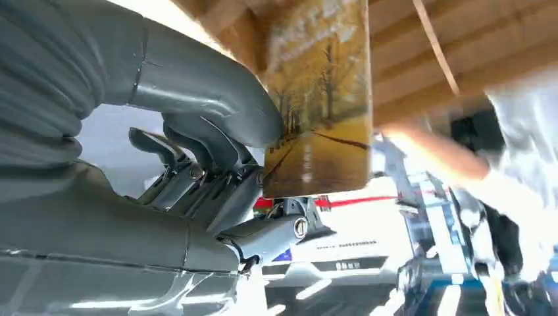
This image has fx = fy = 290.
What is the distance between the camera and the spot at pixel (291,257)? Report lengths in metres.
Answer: The camera is 8.10 m from the spot at pixel (291,257).
